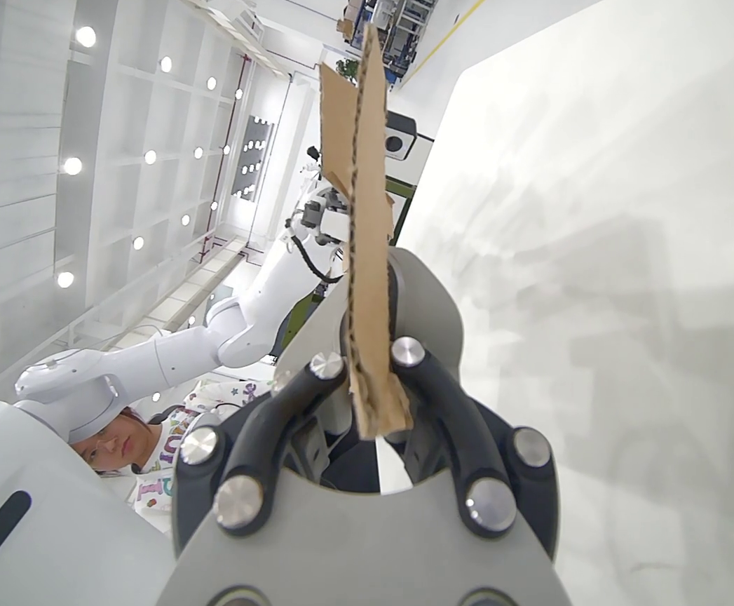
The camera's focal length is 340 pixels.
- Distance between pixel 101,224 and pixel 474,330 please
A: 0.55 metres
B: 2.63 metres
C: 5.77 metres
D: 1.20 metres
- C
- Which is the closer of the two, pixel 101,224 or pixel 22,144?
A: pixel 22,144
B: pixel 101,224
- A
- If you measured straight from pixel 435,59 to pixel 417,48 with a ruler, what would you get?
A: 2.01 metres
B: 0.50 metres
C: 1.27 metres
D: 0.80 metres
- C
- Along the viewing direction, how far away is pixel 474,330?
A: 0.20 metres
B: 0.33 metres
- B
